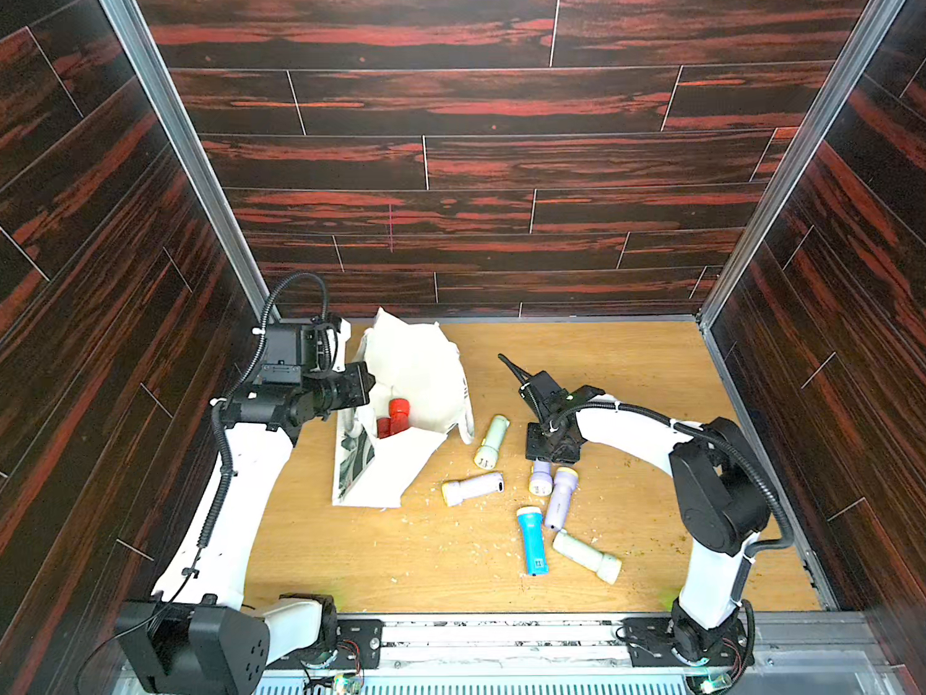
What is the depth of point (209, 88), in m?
0.795
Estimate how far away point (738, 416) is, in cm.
107.7
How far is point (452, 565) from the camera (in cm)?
83.7
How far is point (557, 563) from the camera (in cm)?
83.1
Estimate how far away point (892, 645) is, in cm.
73.2
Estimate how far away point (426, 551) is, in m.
0.851
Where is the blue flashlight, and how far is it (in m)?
(532, 520), 0.853 m
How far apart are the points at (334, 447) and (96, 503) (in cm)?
37.5
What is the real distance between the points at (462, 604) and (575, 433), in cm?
38.0
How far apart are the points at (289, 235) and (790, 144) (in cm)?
106.3
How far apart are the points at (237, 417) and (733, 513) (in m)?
0.554
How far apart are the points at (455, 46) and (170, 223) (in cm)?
60.5
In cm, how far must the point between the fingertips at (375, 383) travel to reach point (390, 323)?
12.8
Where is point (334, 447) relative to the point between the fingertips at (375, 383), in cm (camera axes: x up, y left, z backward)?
-13.6, 11.2, -14.7
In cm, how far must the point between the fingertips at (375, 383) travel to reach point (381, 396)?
24.4
